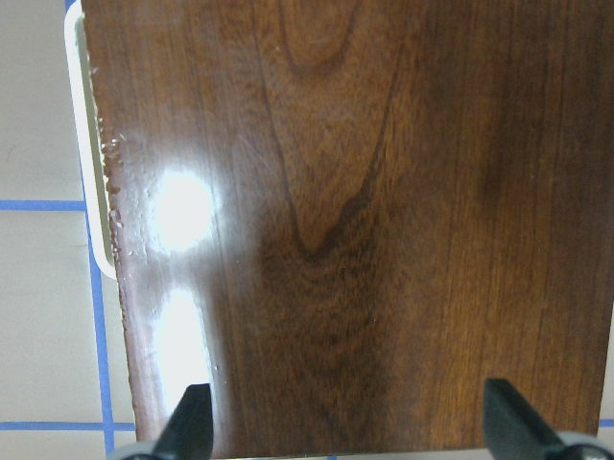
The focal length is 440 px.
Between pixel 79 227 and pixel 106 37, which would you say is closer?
pixel 106 37

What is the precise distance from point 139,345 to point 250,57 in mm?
113

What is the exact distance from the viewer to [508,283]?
0.165 meters

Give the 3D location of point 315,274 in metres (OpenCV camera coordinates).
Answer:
(0.002, 0.016, 0.165)

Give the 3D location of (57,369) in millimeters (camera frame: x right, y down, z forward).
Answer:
(-262, 143, 461)

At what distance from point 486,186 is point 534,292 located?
1.76 inches

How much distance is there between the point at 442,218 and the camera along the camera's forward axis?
0.161 metres

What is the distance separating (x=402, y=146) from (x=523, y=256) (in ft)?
0.199

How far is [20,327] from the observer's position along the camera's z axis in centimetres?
45.1

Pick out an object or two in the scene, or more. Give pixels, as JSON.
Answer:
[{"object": "handle", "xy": [84, 144]}]

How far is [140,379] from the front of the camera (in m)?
0.172

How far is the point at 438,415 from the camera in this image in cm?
17.5

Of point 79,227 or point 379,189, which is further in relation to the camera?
point 79,227

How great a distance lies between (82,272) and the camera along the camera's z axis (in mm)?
441

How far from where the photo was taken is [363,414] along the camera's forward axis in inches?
6.89

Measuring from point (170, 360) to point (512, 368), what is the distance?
0.132 m

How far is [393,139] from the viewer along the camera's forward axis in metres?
0.155
